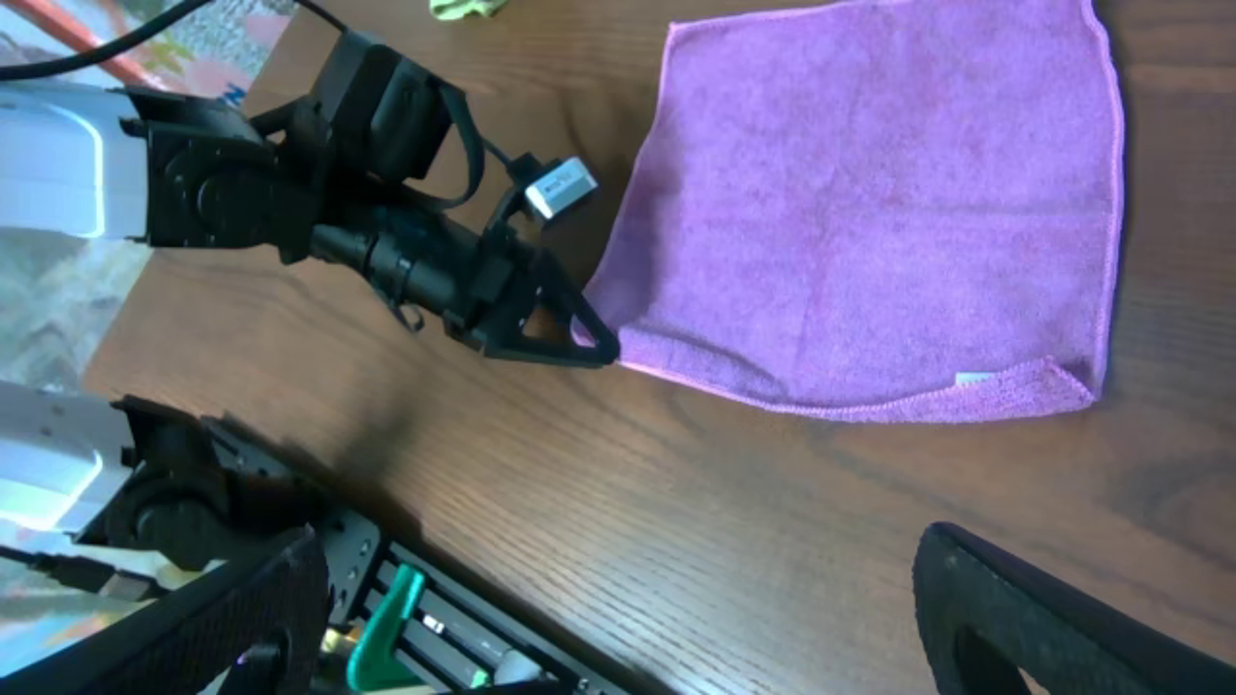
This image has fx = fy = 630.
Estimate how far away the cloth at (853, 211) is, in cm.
36.7
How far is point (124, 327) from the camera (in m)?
0.79
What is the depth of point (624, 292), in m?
0.43
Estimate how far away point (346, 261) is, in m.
0.36
